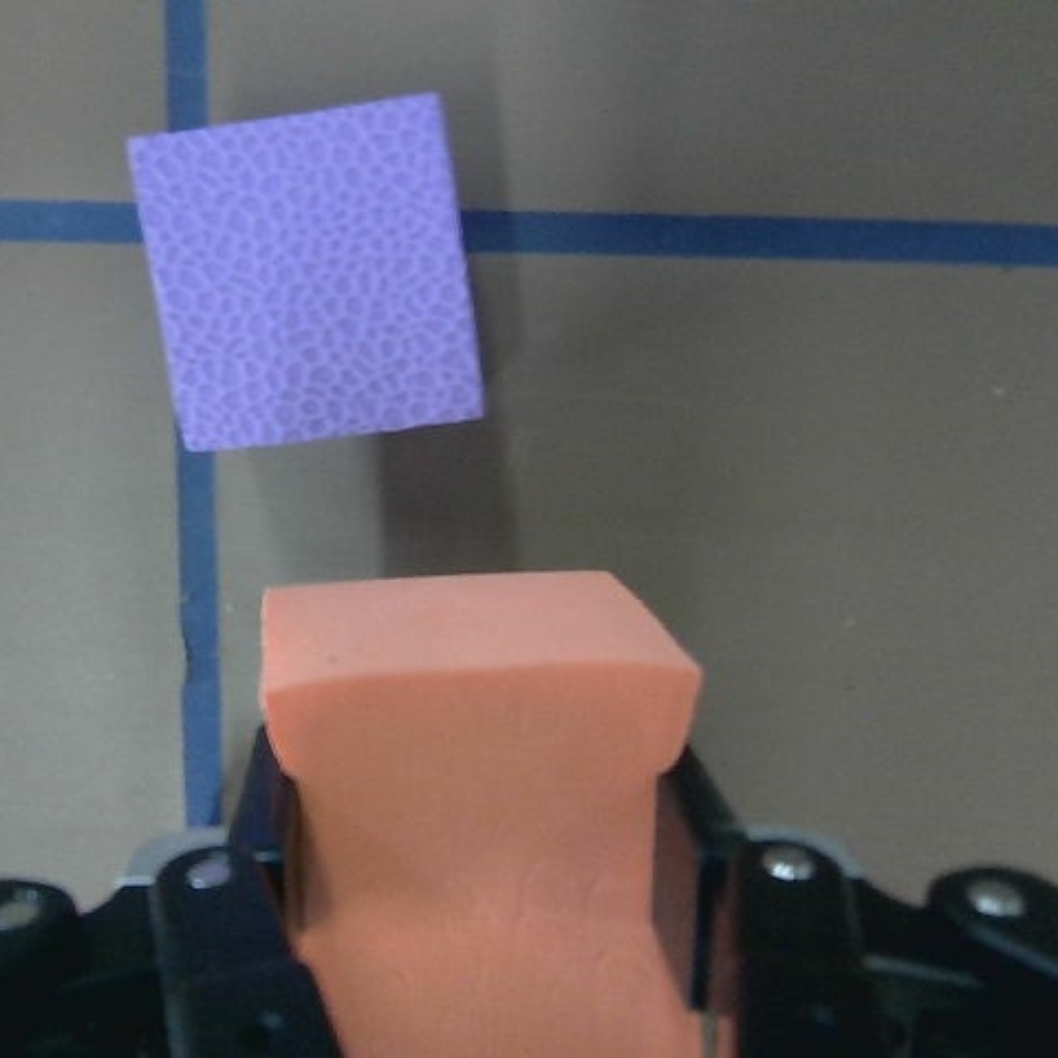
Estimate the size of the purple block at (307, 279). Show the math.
Actual size ≈ 5.8 cm
Opposite edges: (283, 117), (332, 436)
Apparent size = √((332 - 283)² + (436 - 117)²) = 323 px
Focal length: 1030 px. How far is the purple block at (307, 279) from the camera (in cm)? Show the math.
Depth = focal length · actual size / apparent size = 1030 · 5.8 / 323 = 18.5 cm
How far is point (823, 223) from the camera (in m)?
0.248
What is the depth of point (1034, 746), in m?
0.270
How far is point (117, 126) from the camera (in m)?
0.250
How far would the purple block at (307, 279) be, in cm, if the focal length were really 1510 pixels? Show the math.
Depth = focal length · actual size / apparent size = 1510 · 5.8 / 323 = 27.1 cm
